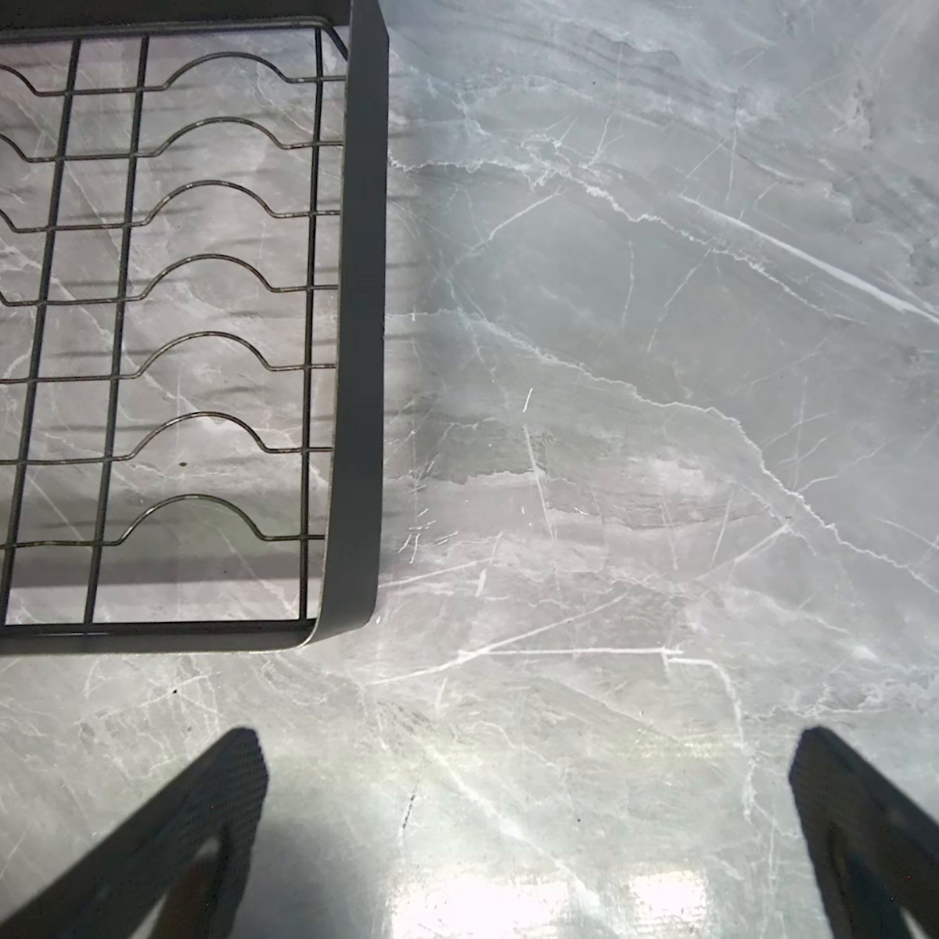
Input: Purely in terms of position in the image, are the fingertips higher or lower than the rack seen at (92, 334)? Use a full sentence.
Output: The fingertips are lower in the image.
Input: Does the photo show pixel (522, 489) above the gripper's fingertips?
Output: Yes.
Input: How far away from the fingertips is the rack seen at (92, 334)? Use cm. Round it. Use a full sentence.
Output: The Euclidean distance from the gripper fingertips to the rack is 30cm.
